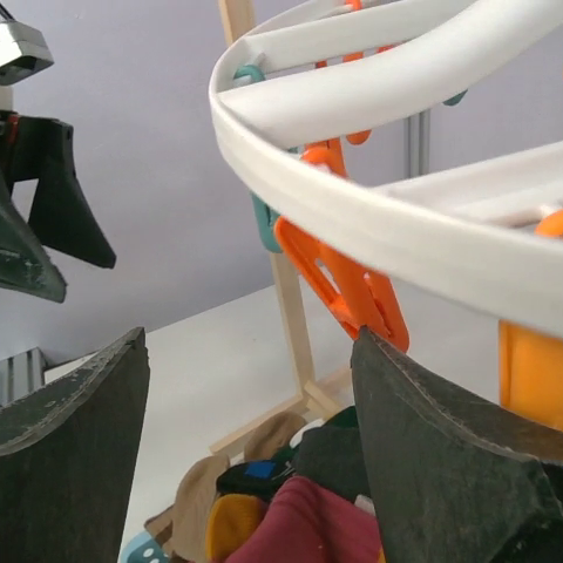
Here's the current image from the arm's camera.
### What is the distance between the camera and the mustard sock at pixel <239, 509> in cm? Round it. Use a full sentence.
By my estimate, the mustard sock at pixel <239, 509> is 28 cm from the camera.

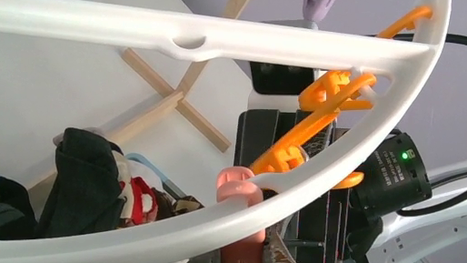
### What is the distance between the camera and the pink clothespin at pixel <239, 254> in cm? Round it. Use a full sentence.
By my estimate, the pink clothespin at pixel <239, 254> is 12 cm from the camera.

